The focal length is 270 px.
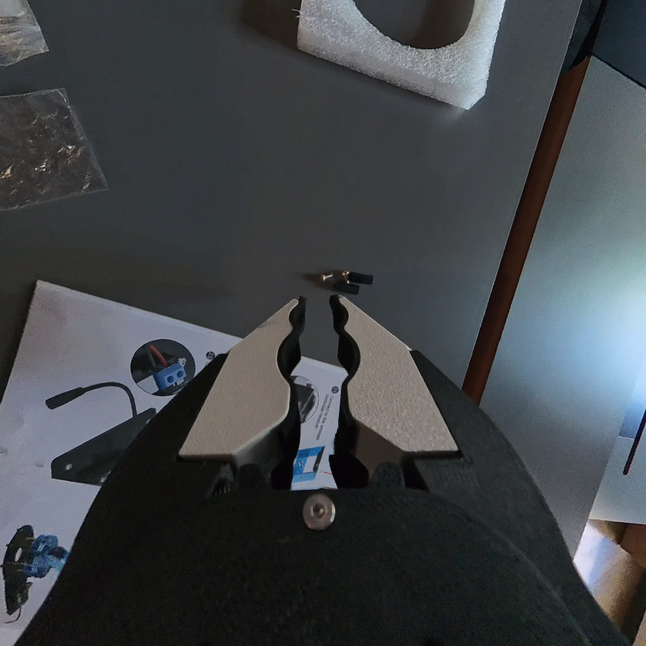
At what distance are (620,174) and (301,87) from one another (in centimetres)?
25.4

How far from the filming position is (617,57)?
0.199 m

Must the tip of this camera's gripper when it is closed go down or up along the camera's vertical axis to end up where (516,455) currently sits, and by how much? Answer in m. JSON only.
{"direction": "down", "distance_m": 0.044}

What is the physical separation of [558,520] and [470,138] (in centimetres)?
33.3

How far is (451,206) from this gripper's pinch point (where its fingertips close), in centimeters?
11.9

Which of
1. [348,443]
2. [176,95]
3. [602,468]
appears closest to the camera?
[348,443]

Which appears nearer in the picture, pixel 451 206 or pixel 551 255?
pixel 451 206

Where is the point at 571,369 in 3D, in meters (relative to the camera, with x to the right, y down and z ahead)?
(0.210, 0.040, 0.229)

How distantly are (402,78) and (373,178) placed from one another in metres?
0.057

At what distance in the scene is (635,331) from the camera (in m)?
0.238

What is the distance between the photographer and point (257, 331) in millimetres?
106

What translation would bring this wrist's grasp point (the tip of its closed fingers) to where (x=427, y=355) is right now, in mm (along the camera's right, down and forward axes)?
(79, 37, 47)

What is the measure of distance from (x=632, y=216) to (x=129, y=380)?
0.390 m

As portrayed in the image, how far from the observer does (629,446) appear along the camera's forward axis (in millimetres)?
835

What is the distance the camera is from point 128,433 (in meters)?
0.162

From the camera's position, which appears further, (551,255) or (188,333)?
(551,255)

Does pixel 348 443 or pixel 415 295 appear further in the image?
pixel 415 295

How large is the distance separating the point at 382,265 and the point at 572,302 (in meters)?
0.167

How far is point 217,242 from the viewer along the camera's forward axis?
0.529 feet

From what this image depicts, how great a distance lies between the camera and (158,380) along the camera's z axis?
0.163 m

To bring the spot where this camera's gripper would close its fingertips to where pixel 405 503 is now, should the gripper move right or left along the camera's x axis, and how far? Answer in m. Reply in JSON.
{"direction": "right", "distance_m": 0.017}

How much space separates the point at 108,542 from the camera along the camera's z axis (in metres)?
0.049

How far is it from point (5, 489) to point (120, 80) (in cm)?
22.9

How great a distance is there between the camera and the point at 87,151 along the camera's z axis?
0.142 m

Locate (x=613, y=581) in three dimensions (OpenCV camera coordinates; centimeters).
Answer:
(203.3, 180.9, 189.9)

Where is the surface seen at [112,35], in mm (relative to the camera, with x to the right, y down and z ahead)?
(-108, -147, 138)

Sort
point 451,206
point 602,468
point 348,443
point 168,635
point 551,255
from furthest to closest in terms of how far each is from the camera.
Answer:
point 602,468, point 551,255, point 451,206, point 348,443, point 168,635
